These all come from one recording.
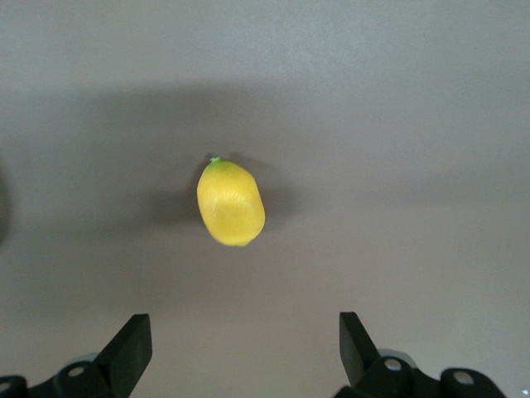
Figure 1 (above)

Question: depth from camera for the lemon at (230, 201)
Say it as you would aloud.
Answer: Twenty-nine centimetres.

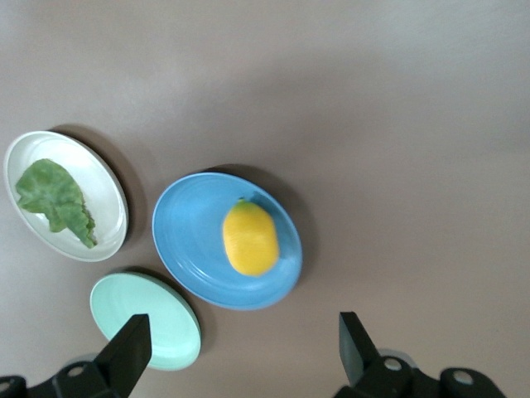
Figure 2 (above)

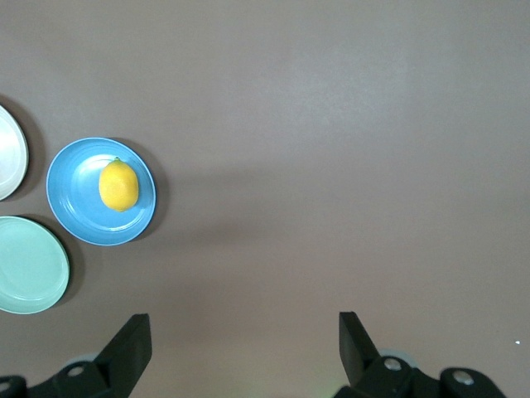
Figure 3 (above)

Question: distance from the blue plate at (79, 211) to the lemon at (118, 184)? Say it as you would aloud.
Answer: Fourteen centimetres.

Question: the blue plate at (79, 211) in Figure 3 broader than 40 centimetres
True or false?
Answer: False.

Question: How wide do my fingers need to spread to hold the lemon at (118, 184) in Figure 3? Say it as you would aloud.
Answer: Seven centimetres.

